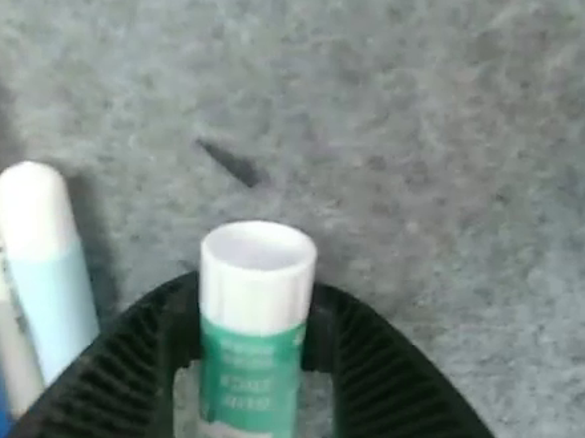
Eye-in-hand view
**Quick sanity check: the point at column 99, row 397 more than 160 millimetres out from the camera? Return a boolean.**
false

**Measure how far the green glue stick seen at column 253, row 376 and the point at column 142, row 153 are from each other. Report lengths in millimeters. Use a full sentence.**
The Euclidean distance from the green glue stick seen at column 253, row 376 to the point at column 142, row 153 measures 43 millimetres.

**How far from the camera would you say the point at column 374, row 254 is in millimeters? Use a full sentence.**
The point at column 374, row 254 has a depth from the camera of 112 millimetres.

**Estimate the camera's range to the point at column 281, row 304. Report lengths in millimeters. Use a full sentence.**
The camera sees the point at column 281, row 304 at a depth of 98 millimetres.

**Camera distance of the green glue stick seen at column 253, row 376 in millimeters? Use a full sentence.**
The depth of the green glue stick seen at column 253, row 376 is 104 millimetres.

**depth of the point at column 32, row 301
Report lengths in millimeters. Use a full sentence.**
The distance between the lens and the point at column 32, row 301 is 110 millimetres.

